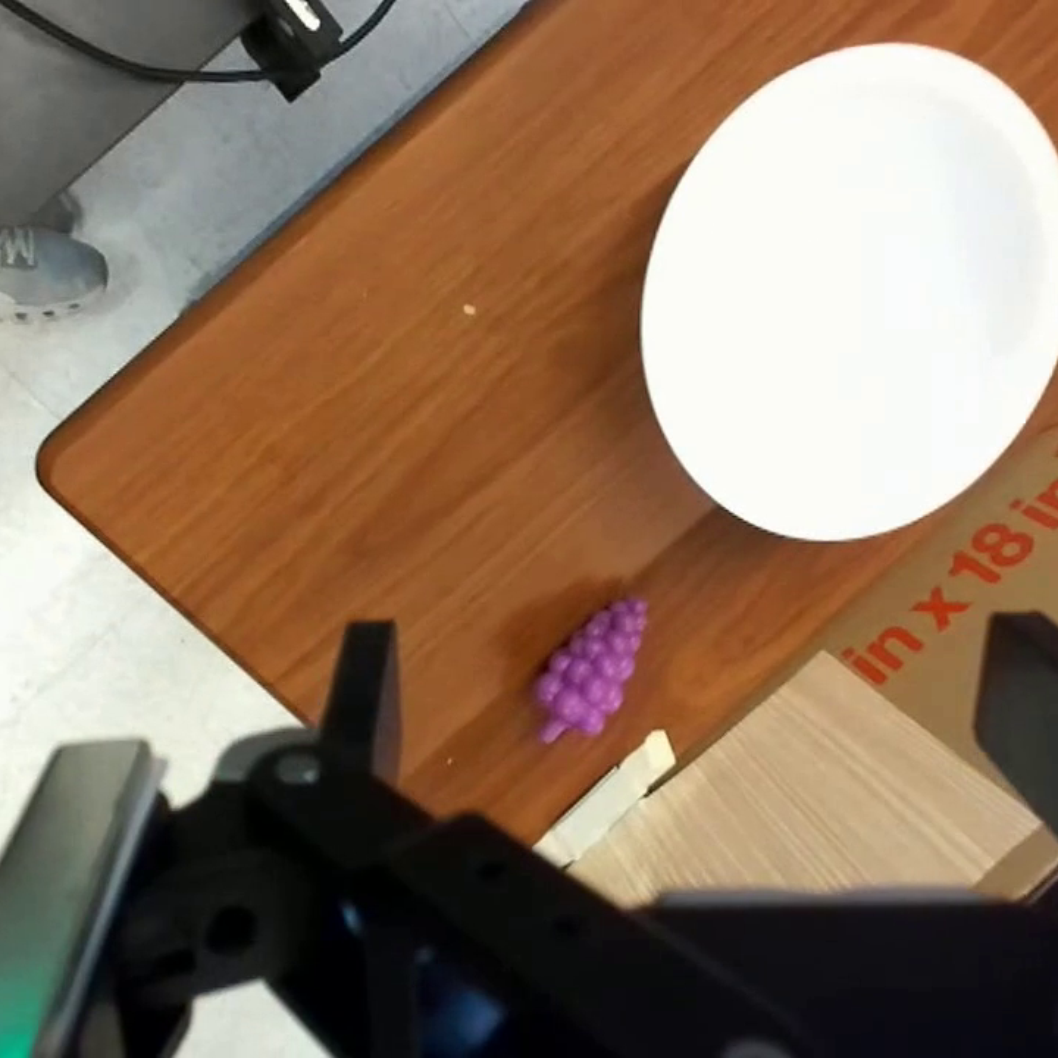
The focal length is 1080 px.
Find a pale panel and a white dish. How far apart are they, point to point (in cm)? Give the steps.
Pale panel: at (819, 792), depth ≈ 54.1 cm
White dish: at (863, 294), depth ≈ 53.3 cm
Offset in the image plane ≈ 24.9 cm
Depth offset = 54.1 − 53.3 = 0.8 cm
Distance = √(offset in the image plane² + depth offset²) = √(24.9² + 0.8²) = 24.9 cm
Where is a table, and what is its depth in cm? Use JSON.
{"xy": [393, 412], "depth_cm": 49.7}
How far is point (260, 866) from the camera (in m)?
0.104
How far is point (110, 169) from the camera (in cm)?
105.9
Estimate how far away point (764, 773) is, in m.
0.572
